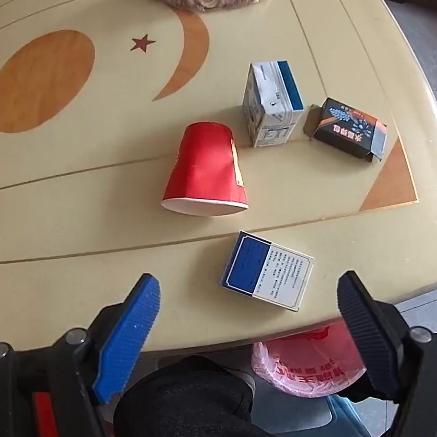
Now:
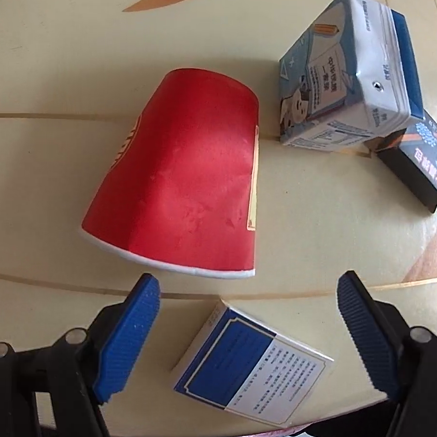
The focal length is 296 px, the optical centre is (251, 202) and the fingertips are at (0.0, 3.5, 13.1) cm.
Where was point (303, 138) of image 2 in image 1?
[259, 140]
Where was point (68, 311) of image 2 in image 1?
[158, 260]
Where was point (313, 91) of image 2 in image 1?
[253, 116]
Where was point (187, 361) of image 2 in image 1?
[225, 267]
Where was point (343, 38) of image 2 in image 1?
[254, 88]
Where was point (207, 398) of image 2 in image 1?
[240, 288]
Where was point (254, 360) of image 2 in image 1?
[262, 259]
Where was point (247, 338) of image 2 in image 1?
[255, 246]
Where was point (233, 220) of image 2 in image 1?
[230, 182]
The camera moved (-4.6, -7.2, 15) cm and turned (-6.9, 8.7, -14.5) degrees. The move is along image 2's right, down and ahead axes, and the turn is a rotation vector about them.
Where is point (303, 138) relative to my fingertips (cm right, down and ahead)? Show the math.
In image 1: (259, 140)
Lens distortion: small
Corrected for the turn = (259, 140) rotated by (6.9, -8.7, 14.5) degrees = (234, 100)
Parallax in x = 234 - 303 = -69 px
Pixels from centre = 234 - 251 = -17 px
Depth = (focal length × move right - pixels from centre × move ahead) / parallax = (296 × (-4.6) - (-17) × 15) / (-69) = (-1361.6 - (-255)) / (-69) = -1106.6 / (-69) = 16.0 cm
Right of the camera = (x - centre x) × depth / focal length = (303 - 251) × 16.0 / 296 = 2.8 cm
Down from the camera = (y - centre y) × depth / focal length = (138 - 202) × 16.0 / 296 = -3.5 cm
From the fingertips = (right, down, depth) - fingertips = (2.8, -3.5, 16.0) - (0.0, 3.5, 13.1) = (2.8, -7.0, 2.9) cm
Between the fingers? no
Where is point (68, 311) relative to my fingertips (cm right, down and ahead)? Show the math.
In image 1: (158, 260)
Lens distortion: too large to triangulate
Depth by eye ≈ 14.3 cm
Right of the camera ≈ -10.9 cm
Down from the camera ≈ 6.5 cm
From the fingertips = (right, down, depth) - fingertips = (-10.9, 6.5, 14.3) - (0.0, 3.5, 13.1) = (-10.9, 3.0, 1.2) cm
Between the fingers? no
